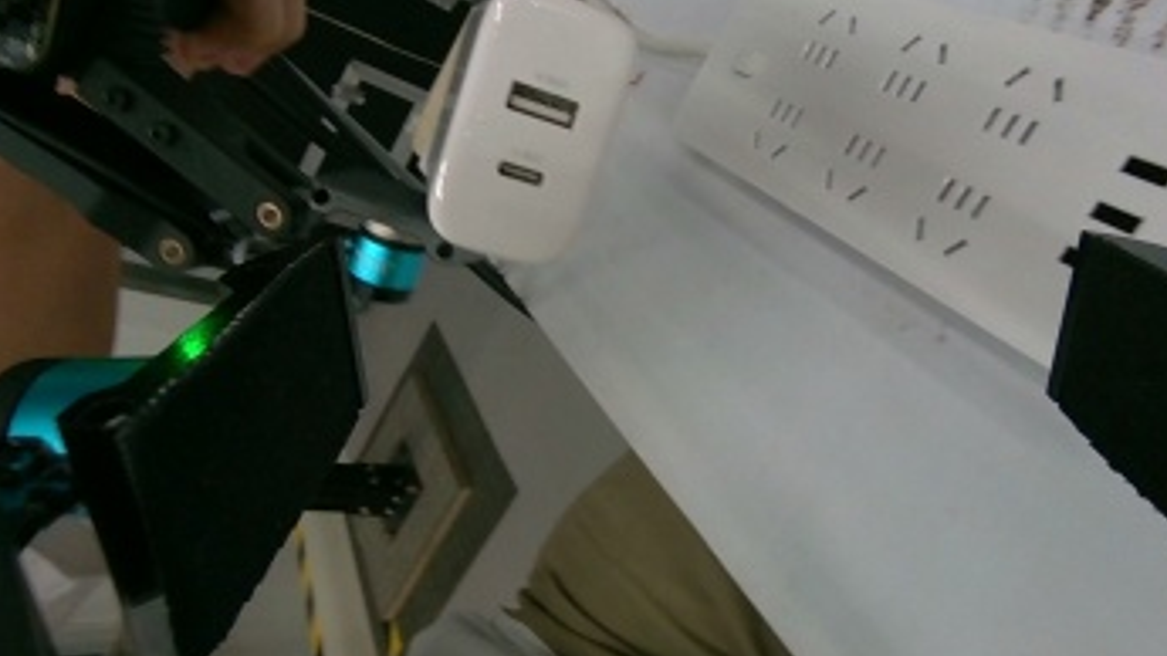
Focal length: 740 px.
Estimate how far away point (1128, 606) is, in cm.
19.2
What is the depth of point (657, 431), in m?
0.331
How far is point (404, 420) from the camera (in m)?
2.133
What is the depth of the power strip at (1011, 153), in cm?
22.7
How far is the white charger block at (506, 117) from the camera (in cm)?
12.9
